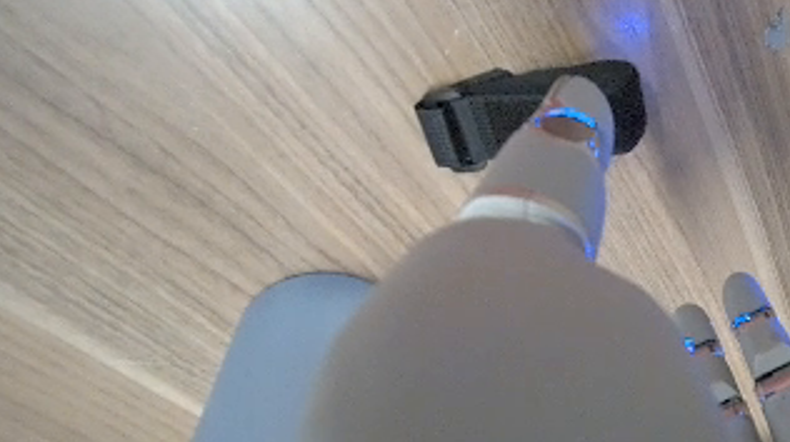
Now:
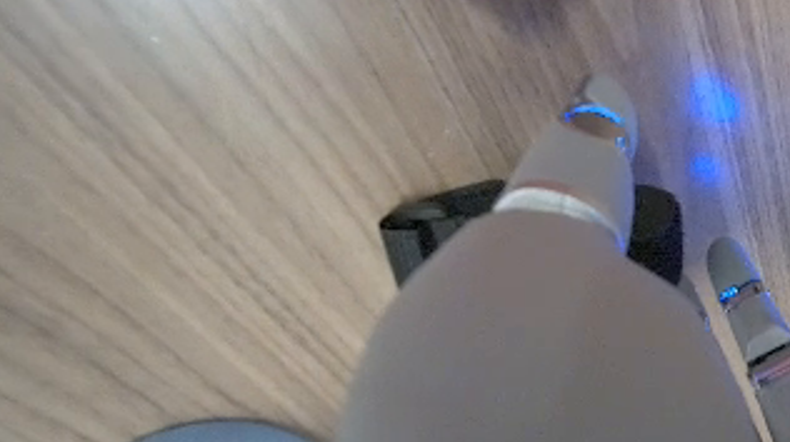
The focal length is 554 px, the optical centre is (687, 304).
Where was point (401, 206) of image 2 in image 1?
[429, 93]
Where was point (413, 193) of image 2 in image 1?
[437, 83]
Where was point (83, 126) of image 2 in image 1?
[212, 46]
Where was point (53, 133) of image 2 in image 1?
[194, 53]
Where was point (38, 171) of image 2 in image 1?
[188, 81]
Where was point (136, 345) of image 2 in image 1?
[260, 213]
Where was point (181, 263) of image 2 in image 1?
[283, 148]
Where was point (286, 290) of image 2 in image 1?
[355, 167]
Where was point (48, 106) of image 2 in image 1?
[189, 33]
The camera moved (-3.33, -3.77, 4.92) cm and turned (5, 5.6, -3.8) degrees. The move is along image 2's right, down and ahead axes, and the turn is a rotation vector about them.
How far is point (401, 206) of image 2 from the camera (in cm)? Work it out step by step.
Match in image 1: (429, 93)
Lens distortion: small, but non-square pixels can throw off triangulation
Depth ≈ 16.6 cm
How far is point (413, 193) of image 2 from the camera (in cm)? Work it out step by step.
Match in image 1: (437, 83)
Lens distortion: small, but non-square pixels can throw off triangulation
Depth ≈ 16.7 cm
